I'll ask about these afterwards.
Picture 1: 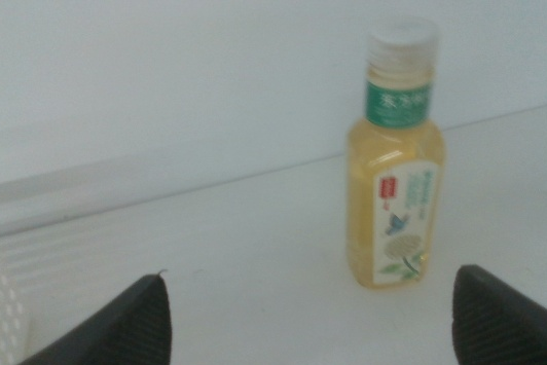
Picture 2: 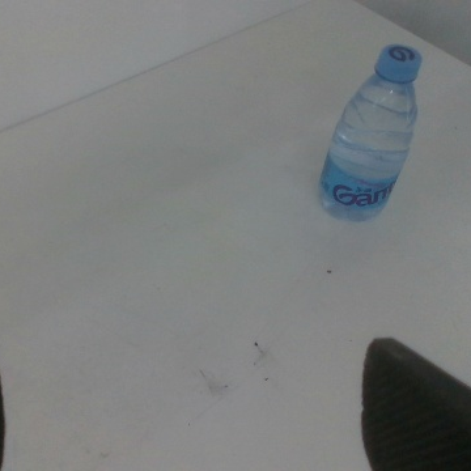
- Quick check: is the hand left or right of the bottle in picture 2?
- left
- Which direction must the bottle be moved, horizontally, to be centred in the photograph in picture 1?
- left
